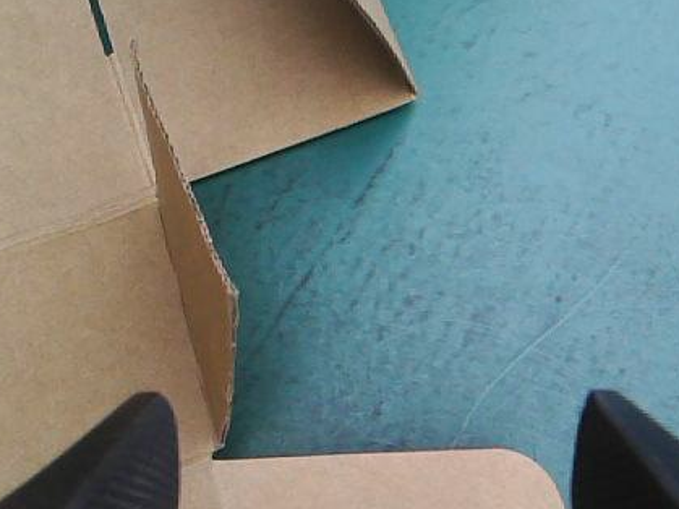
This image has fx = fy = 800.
[request] how far past the point at <65, 469> is the point at <128, 376>, depth-wise
Use cm. Answer in a sentence.
[reply] The point at <128, 376> is farther by 18.3 centimetres.
[request] Where along the depth axis is the point at <320, 8>, counting from the camera (cm)? Tell me briefly.
[reply] Estimated at 31.5 centimetres.
[request] What's the range from the camera to the point at <89, 7> (cm)? Tell me briefly.
[reply] About 32.0 centimetres.
[request] Straight-line distance, the point at <65, 469> to the point at <320, 8> (cm)? Tell me briefly.
[reply] Best guess: 25.2 centimetres.
[request] From this vantage point, how far off is the point at <135, 65> (cm)? Answer in a sentence.
[reply] The depth is 29.9 centimetres.
[request] Tell me the distance between the point at <128, 376> and the point at <187, 268>. Use cm. Tell me briefly.
[reply] Around 5.6 centimetres, point to point.
[request] What's the distance to the point at <187, 268> from the camera position (cm)? Tell me briefly.
[reply] Close to 24.5 centimetres.
